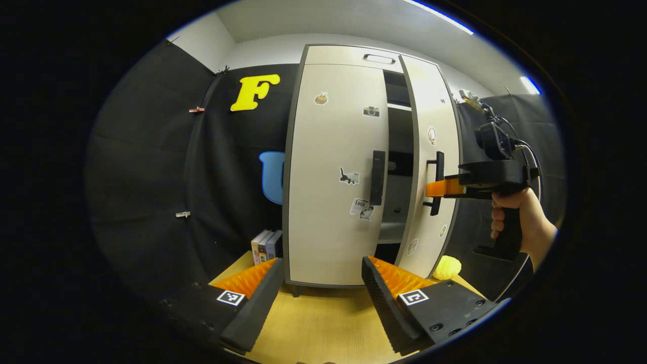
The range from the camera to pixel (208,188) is 77.0cm.
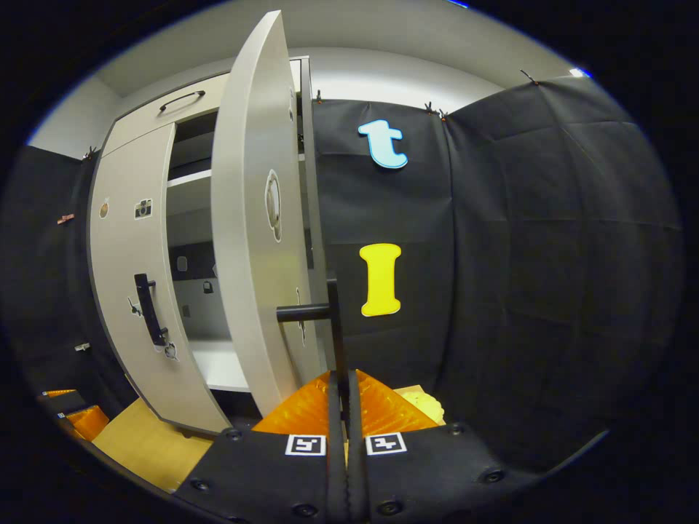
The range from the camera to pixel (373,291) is 89.6cm.
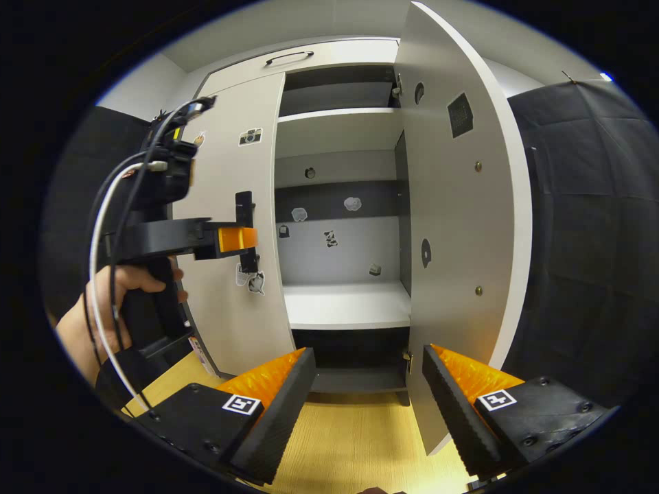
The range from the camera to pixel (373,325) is 36.3cm.
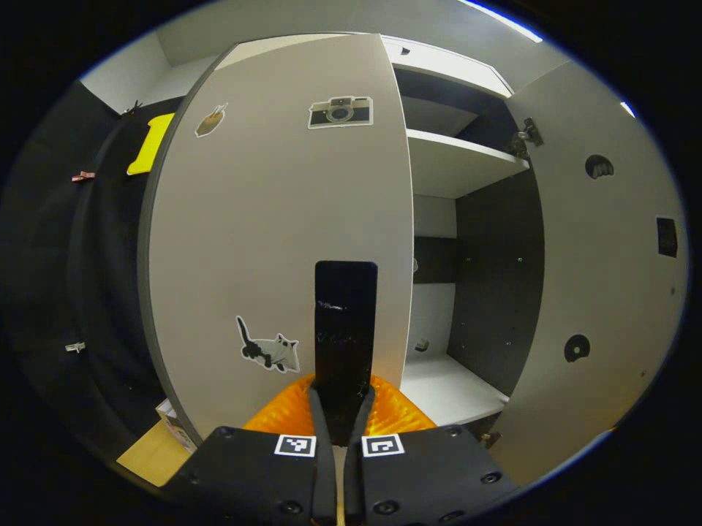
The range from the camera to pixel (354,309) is 10.4cm.
